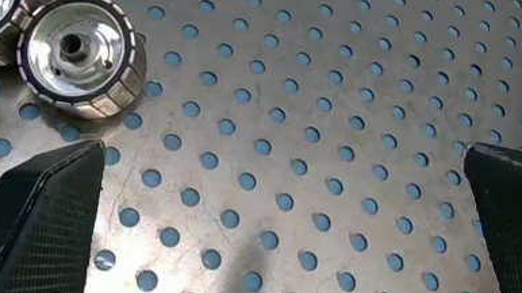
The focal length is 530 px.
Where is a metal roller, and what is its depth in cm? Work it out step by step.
Pixel: (83, 60)
Opposite edges: (38, 11), (130, 103)
Size in pixels = √((130 − 38)² + (103 − 11)²) = 130 px
Physical size ≈ 4.3 cm
Distance = focal length × physical size / size in pixels = 530 × 4.3 / 130 = 17.5 cm
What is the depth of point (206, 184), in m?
0.195
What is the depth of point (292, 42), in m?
0.233
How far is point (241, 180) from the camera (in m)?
0.200
